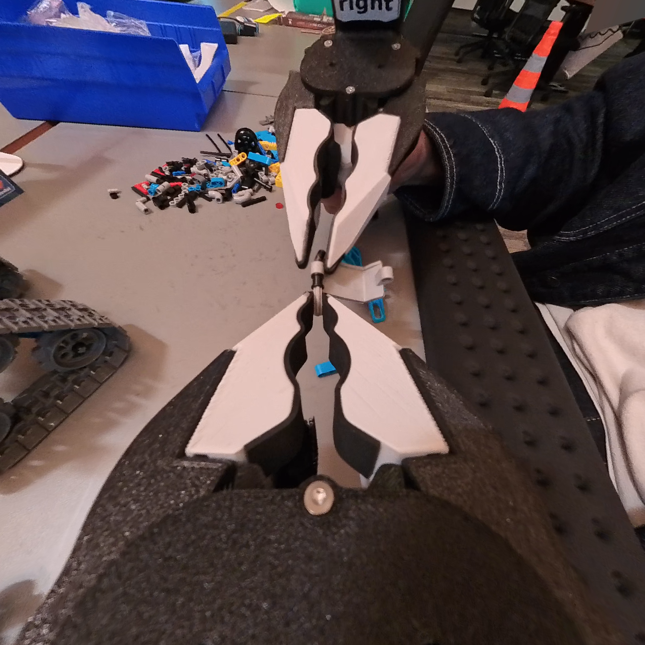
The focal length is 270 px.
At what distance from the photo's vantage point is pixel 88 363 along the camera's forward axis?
0.617ft

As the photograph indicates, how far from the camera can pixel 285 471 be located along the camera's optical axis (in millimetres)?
168

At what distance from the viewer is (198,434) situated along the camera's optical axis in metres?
0.07

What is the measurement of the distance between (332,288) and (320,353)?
0.07 meters

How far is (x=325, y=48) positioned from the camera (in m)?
0.18

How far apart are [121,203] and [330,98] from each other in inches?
10.50

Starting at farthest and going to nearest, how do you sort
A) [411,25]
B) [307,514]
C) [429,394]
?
[411,25] → [429,394] → [307,514]

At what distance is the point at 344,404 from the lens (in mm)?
75

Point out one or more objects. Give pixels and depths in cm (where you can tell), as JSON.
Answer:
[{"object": "blue bin", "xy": [104, 69], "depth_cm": 34.5}, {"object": "grey table", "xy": [209, 279], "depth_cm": 25.1}, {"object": "black perforated mat", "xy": [488, 348], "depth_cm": 20.5}, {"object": "small axle pin", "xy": [316, 281], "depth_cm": 14.7}, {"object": "blue beam", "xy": [325, 369]}]

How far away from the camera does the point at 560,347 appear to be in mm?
280

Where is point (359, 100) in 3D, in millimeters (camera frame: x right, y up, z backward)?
(23, 139, -169)

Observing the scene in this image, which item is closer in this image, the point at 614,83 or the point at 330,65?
the point at 330,65

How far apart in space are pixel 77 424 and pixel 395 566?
0.22m

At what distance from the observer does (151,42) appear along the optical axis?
321 millimetres

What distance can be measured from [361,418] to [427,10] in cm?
113.3

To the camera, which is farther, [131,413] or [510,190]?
[510,190]

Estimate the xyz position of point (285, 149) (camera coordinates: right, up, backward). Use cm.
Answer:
(-2.3, 10.5, -16.3)

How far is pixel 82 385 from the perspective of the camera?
18.6 centimetres
